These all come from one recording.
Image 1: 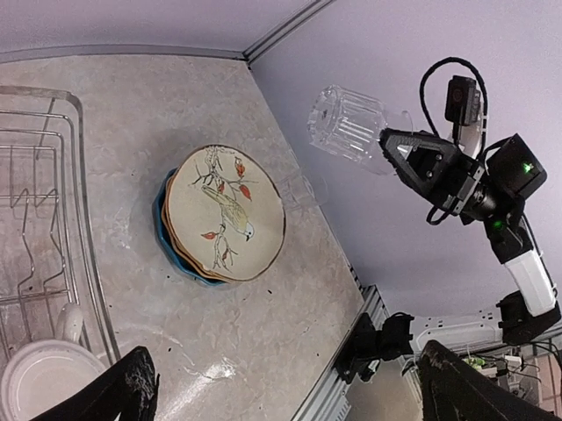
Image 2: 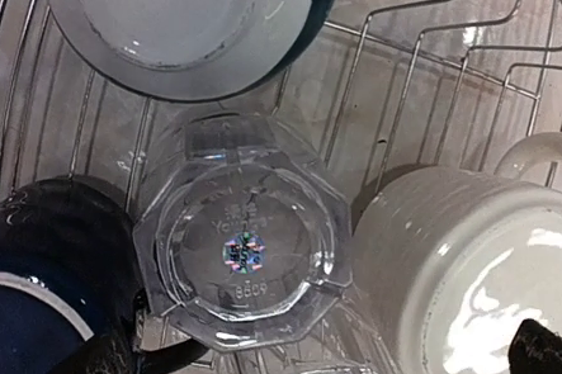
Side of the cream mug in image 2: right.
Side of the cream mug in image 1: left.
